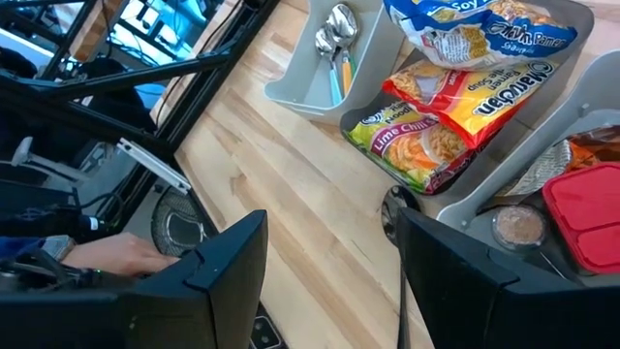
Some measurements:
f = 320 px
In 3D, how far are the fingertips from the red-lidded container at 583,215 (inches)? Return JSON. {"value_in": 7.7}
